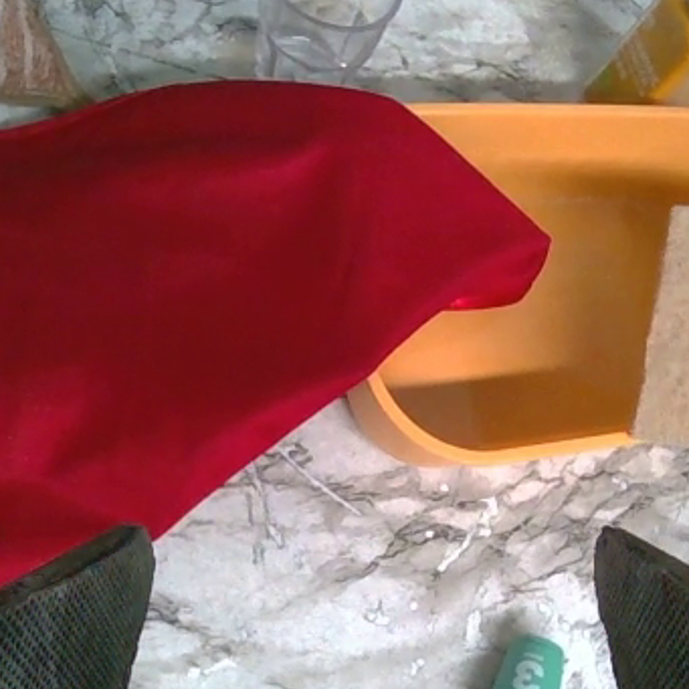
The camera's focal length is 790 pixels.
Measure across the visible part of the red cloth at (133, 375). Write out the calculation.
True size ≈ 18.7 cm
Endpoints: (102, 106), (152, 531)
Size in the image = √((152 - 102)² + (531 - 106)²) = 428 px
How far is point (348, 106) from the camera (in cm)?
32.8
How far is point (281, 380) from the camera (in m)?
0.31
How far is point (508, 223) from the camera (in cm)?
34.9
